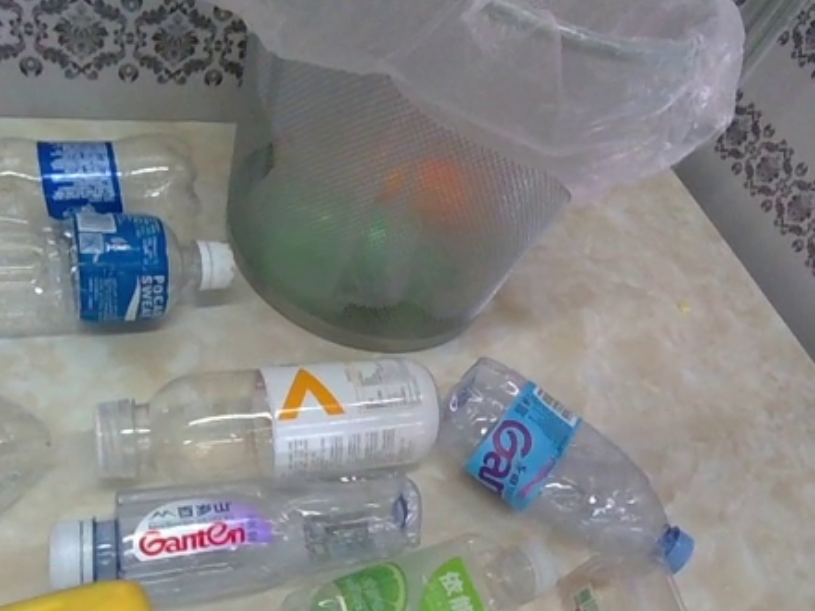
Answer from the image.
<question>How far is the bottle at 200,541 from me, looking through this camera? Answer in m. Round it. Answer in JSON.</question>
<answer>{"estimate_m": 0.35}</answer>
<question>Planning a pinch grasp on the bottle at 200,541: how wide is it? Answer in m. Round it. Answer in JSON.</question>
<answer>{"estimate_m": 0.06}</answer>
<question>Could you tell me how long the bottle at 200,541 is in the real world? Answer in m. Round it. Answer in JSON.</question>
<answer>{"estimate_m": 0.18}</answer>
